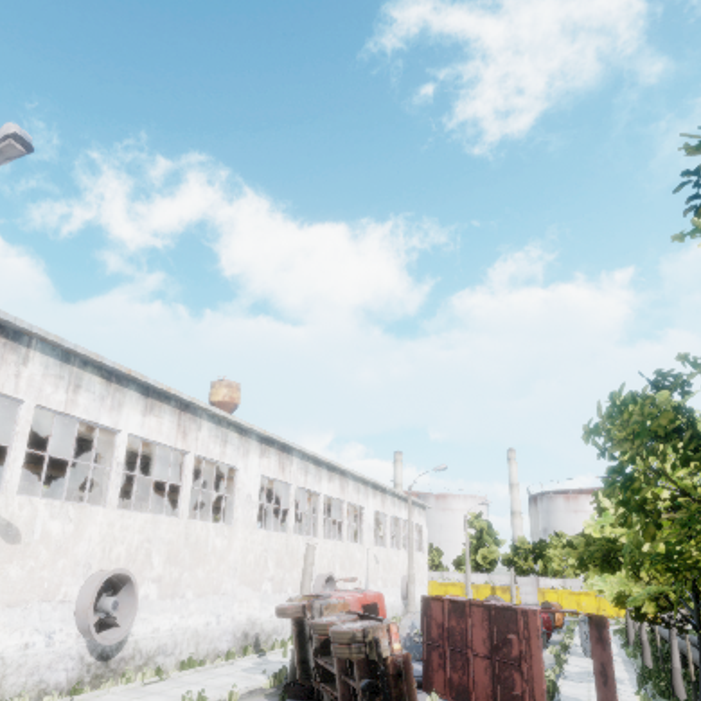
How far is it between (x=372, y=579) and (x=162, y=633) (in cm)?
2436

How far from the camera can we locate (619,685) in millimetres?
24915

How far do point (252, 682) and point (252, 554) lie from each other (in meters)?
7.17

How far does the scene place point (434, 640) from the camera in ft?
67.4

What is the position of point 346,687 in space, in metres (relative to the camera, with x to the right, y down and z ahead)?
(-0.23, 8.65, 14.79)

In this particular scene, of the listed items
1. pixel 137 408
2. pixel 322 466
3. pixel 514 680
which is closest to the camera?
pixel 514 680

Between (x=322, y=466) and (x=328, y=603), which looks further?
(x=322, y=466)

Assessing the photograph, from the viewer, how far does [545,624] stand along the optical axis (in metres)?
38.4

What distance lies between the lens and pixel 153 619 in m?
19.9

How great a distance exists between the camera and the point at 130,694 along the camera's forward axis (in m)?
16.9

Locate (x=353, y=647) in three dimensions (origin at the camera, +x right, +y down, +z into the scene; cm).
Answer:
(-4, 690, 1338)

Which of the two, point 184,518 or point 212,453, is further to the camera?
point 212,453

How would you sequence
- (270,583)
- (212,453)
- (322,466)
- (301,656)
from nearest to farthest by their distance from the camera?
(301,656) → (212,453) → (270,583) → (322,466)

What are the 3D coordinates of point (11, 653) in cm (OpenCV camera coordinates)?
(-916, 817, 1454)

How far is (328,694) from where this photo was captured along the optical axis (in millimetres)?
16278

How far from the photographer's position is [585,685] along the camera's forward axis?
24.3 metres

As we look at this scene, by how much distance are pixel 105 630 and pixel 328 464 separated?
19817 mm

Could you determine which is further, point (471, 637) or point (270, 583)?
point (270, 583)

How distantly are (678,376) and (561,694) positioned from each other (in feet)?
41.9

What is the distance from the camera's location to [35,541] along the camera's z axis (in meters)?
15.6

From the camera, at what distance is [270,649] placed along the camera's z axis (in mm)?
27443

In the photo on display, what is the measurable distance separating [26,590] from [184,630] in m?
7.95

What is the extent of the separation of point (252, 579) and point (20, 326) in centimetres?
1667
